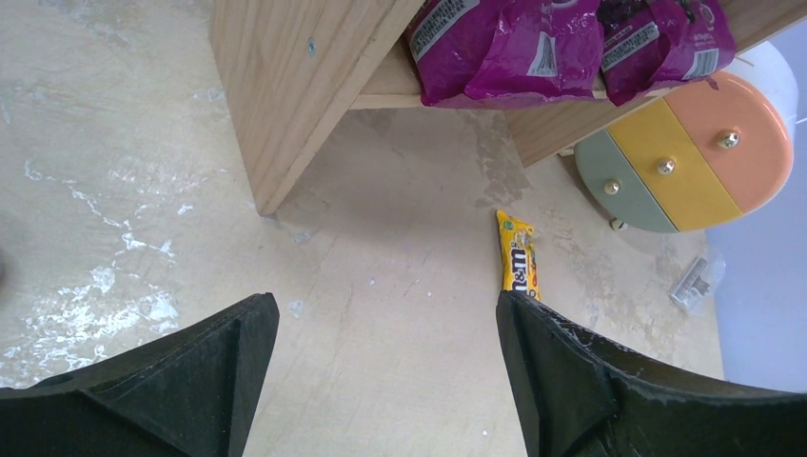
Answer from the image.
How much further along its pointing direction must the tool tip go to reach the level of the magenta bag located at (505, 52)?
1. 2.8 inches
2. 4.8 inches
2. 4.8 inches
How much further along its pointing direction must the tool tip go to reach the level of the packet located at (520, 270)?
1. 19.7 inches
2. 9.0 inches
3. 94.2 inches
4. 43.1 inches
2. 9.0 inches
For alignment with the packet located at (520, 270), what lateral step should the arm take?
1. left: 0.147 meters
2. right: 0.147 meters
2. right: 0.147 meters
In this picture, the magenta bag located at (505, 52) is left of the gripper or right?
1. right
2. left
1. right
